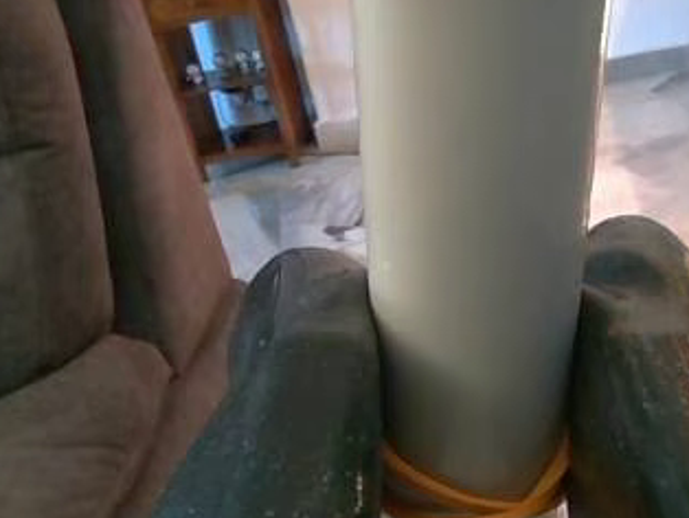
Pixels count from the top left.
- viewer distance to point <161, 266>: 34.4 inches
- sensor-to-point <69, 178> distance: 32.0 inches
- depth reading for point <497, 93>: 2.7 inches
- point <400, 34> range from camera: 2.7 inches
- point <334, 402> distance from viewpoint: 2.9 inches
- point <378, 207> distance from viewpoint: 3.1 inches
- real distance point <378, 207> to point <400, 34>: 0.6 inches
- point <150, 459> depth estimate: 30.7 inches
